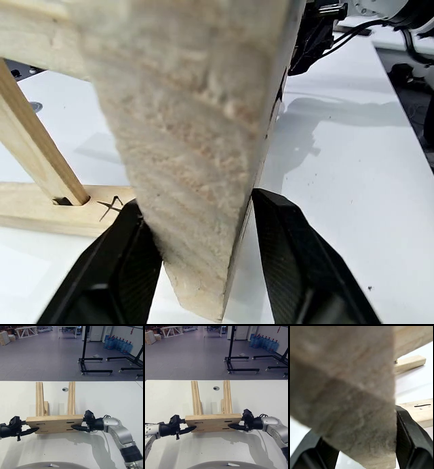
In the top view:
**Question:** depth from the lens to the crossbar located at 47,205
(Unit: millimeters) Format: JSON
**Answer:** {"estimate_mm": 172}

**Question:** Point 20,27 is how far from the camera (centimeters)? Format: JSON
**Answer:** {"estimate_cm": 6}

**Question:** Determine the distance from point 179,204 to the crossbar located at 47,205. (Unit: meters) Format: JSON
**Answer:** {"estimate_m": 0.17}

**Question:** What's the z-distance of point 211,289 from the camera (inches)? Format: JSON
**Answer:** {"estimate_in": 3}

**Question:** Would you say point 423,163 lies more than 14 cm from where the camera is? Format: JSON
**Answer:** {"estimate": true}

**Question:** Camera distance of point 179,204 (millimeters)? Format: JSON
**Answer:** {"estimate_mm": 59}

